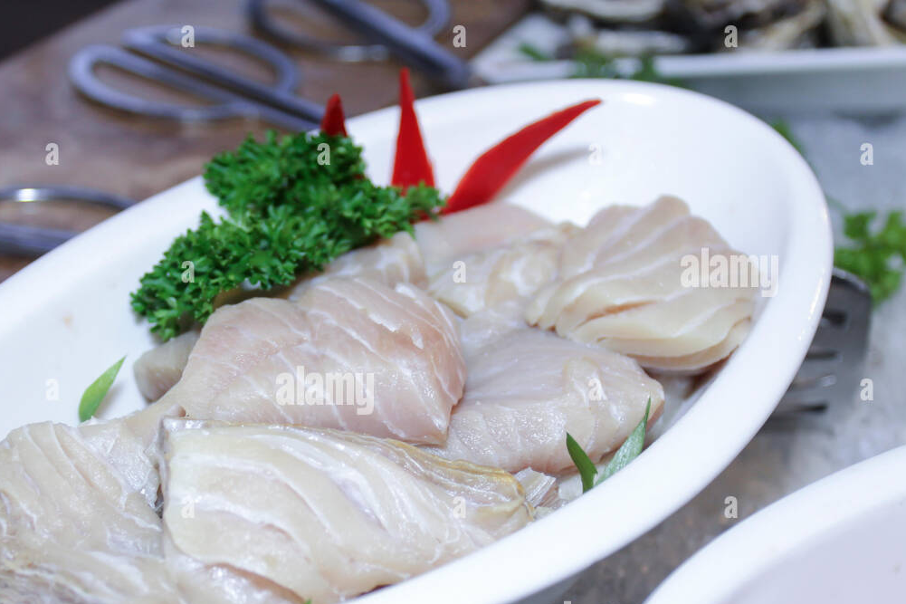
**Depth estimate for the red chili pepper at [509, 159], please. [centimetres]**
59.2 cm

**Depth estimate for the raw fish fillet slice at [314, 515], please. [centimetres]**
43.6 cm

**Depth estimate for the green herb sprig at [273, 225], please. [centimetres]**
53.3 cm

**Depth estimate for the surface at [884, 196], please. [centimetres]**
74.3 cm

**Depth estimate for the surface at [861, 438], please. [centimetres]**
61.2 cm

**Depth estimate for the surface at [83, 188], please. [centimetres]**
68.3 cm

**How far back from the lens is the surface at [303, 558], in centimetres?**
43.2 cm

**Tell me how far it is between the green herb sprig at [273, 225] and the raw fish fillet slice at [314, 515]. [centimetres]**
13.0 cm

